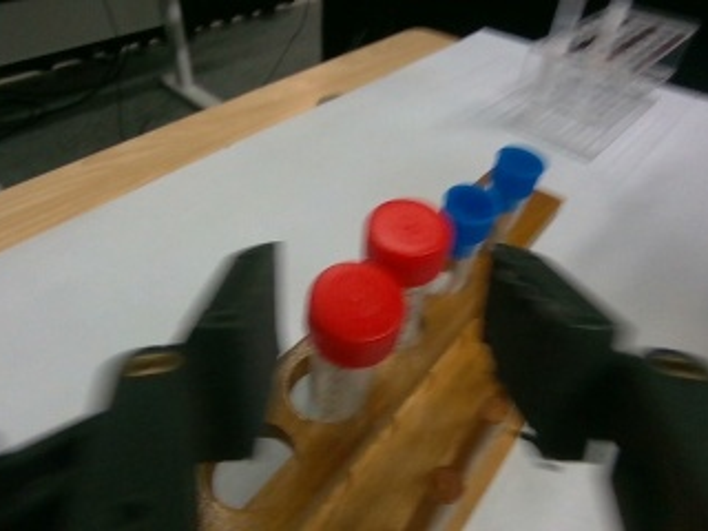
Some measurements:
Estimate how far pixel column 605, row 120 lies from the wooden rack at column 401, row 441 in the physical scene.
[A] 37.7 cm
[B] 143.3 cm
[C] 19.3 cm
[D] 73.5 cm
[A] 37.7 cm
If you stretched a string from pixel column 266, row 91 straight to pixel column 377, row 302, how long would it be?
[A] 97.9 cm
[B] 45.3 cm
[B] 45.3 cm
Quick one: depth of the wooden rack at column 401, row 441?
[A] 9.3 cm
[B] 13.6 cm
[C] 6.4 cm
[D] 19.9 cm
[D] 19.9 cm
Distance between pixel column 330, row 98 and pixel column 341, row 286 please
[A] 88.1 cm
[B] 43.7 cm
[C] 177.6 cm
[B] 43.7 cm
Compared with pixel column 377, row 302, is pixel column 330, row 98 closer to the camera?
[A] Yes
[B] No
[B] No
